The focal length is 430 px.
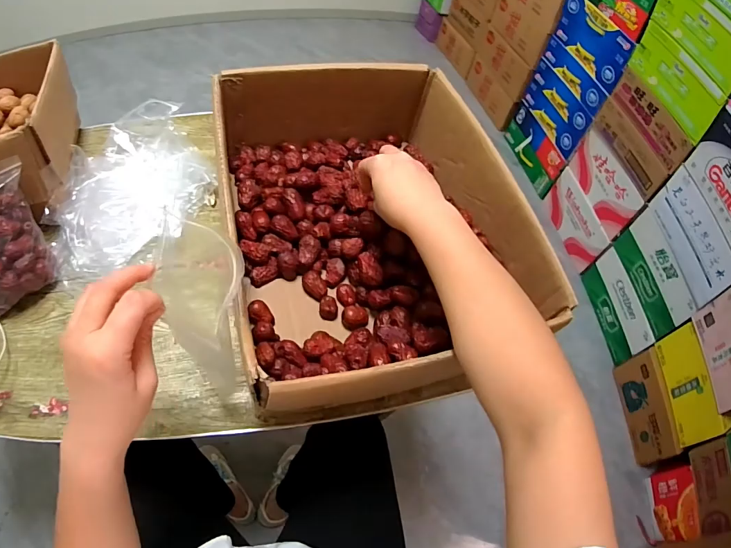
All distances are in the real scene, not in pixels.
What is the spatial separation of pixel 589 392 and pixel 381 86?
4.226ft

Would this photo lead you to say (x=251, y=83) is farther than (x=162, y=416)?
Yes

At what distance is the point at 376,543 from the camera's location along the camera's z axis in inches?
23.23

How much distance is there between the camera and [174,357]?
0.455 meters

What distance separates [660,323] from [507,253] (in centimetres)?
112.3

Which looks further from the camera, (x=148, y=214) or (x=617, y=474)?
(x=617, y=474)

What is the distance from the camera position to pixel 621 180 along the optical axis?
133.8 cm

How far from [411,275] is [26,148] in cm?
49.8

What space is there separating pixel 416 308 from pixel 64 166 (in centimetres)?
50.4

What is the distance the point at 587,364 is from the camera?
139.5cm

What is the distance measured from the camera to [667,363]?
1161mm

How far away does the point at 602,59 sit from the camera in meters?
1.305

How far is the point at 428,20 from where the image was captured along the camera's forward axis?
231.4 centimetres

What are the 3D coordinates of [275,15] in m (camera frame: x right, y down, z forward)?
(-0.408, -1.314, 1.841)

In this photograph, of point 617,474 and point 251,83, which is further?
point 617,474

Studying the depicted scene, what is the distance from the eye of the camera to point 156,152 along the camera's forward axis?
57.0cm

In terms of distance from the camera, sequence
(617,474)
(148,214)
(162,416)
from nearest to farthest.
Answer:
(162,416)
(148,214)
(617,474)

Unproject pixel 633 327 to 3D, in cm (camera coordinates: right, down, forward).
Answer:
(99.1, 20.3, 132.4)

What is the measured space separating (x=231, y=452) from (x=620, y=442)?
1.291m

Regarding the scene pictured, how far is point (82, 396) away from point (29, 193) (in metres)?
0.361

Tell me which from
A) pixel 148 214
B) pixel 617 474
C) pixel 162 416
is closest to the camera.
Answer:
pixel 162 416

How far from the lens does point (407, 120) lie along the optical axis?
68.5 centimetres

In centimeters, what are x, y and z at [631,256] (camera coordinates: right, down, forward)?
(98.3, -4.4, 133.4)
